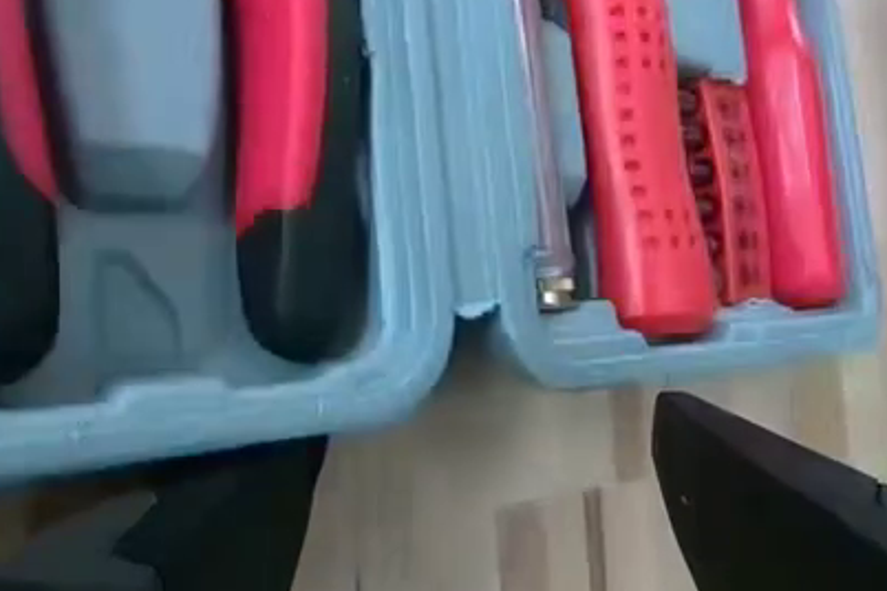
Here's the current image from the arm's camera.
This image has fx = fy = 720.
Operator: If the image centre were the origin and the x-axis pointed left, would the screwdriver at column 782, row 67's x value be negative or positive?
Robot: Negative
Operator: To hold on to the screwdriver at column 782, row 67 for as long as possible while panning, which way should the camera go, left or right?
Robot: Right
